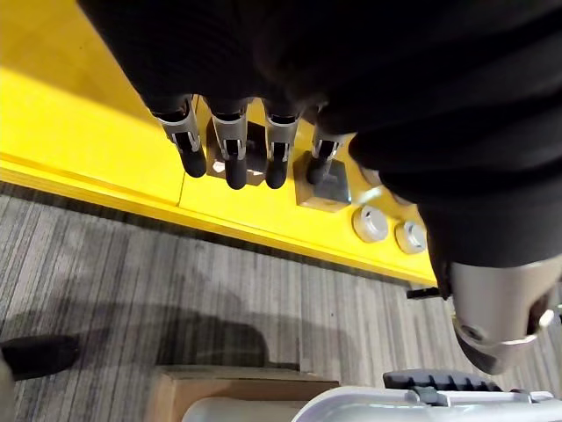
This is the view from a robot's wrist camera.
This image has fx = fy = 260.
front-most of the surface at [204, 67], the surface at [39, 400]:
the surface at [204, 67]
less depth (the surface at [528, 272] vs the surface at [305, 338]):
the surface at [528, 272]
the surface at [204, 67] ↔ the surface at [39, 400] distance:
625 millimeters
